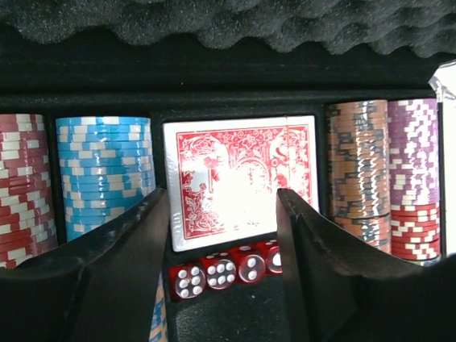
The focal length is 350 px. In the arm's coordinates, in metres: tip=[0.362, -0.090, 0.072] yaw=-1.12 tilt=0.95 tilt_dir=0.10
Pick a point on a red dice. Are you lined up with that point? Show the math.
Red dice: pixel (217, 263)
Going straight down, the gripper lands at: (198, 189)
Error right in the picture ≈ 0.010 m
Error up in the picture ≈ -0.039 m
Picture right, in the arm's axes = (cos(yaw), sin(yaw)) = (cos(-1.12), sin(-1.12)) = (0.436, -0.900)
Picture up, in the arm's axes = (-sin(yaw), cos(yaw)) = (0.900, 0.436)
Move = error right × picture right + error up × picture up = 0.010 × (0.436, -0.900) + (-0.039) × (0.900, 0.436) = (-0.031, -0.026) m
New position = tip + move = (0.362, -0.090) + (-0.031, -0.026) = (0.331, -0.116) m
Length of the move = √((-0.031)² + (-0.026)²) = 0.040 m
Lined up (within 0.02 m)? 0.040 ≥ 0.02, so no
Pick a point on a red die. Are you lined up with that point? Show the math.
Red die: pixel (186, 275)
Going straight down, the gripper lands at: (198, 189)
Error right in the picture ≈ -0.006 m
Error up in the picture ≈ -0.043 m
Picture right, in the arm's axes = (cos(yaw), sin(yaw)) = (cos(-1.12), sin(-1.12)) = (0.436, -0.900)
Picture up, in the arm's axes = (-sin(yaw), cos(yaw)) = (0.900, 0.436)
Move = error right × picture right + error up × picture up = -0.006 × (0.436, -0.900) + (-0.043) × (0.900, 0.436) = (-0.041, -0.013) m
New position = tip + move = (0.362, -0.090) + (-0.041, -0.013) = (0.321, -0.103) m
Length of the move = √((-0.041)² + (-0.013)²) = 0.043 m
Lined up (within 0.02 m)? 0.043 ≥ 0.02, so no
